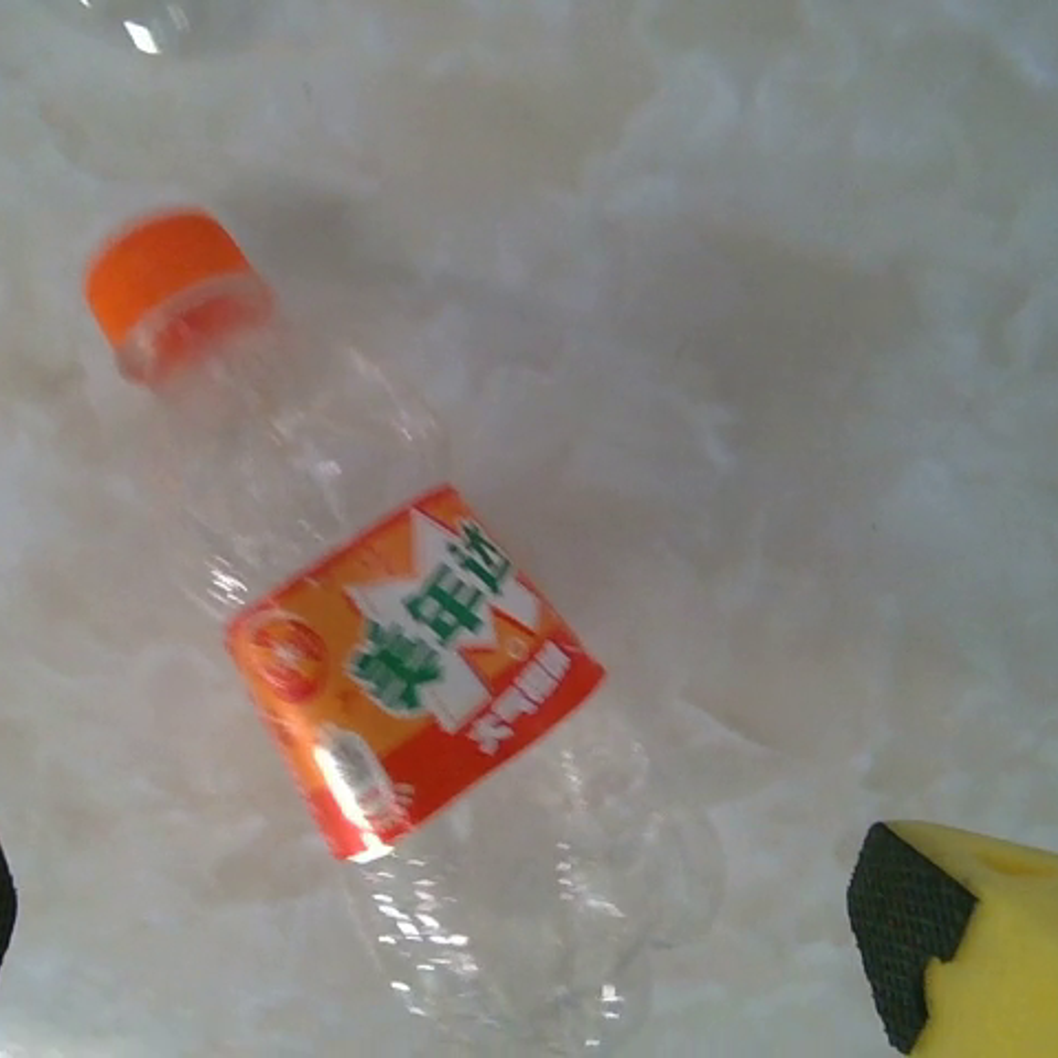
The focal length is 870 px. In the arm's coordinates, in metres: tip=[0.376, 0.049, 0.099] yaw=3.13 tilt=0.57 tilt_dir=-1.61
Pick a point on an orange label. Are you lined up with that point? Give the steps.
Orange label: pixel (408, 682)
Spot straight below the gripper: (429, 808)
Offset right in the picture ≈ -0.003 m
Offset up in the picture ≈ 0.018 m
Picture right, in the arm's axes = (cos(yaw), sin(yaw)) = (cos(3.13), sin(3.13)) = (-1.000, 0.012)
Picture up, in the arm's axes = (-sin(yaw), cos(yaw)) = (-0.012, -1.000)
Move = offset right × picture right + offset up × picture up = -0.003 × (-1.000, 0.012) + 0.018 × (-0.012, -1.000) = (0.003, -0.018) m
Target = tip + move = (0.376, 0.049) + (0.003, -0.018) = (0.379, 0.031) m
Distance to move = √(0.003² + (-0.018)²) = 0.018 m
Lined up (within 0.02 m)? 0.018 < 0.02, so yes
